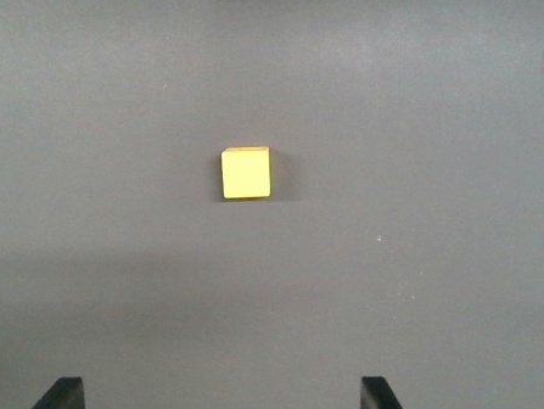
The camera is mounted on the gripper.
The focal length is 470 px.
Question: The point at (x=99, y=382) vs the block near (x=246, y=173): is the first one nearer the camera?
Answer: No.

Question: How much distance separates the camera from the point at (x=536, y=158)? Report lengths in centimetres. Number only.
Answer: 56.0

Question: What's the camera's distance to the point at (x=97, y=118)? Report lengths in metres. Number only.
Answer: 0.547

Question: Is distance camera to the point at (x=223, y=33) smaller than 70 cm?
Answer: Yes.

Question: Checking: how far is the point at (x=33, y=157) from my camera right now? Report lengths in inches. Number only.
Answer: 21.8

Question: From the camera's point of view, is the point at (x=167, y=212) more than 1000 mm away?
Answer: No.

